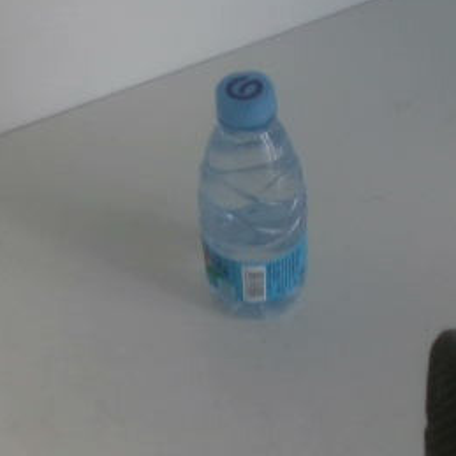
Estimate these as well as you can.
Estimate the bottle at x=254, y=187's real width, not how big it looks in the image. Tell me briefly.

Maybe 6.2 cm.

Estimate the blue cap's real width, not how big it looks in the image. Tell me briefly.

Maybe 3.1 cm.

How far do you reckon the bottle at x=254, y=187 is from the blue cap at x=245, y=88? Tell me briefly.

roughly 5.6 cm

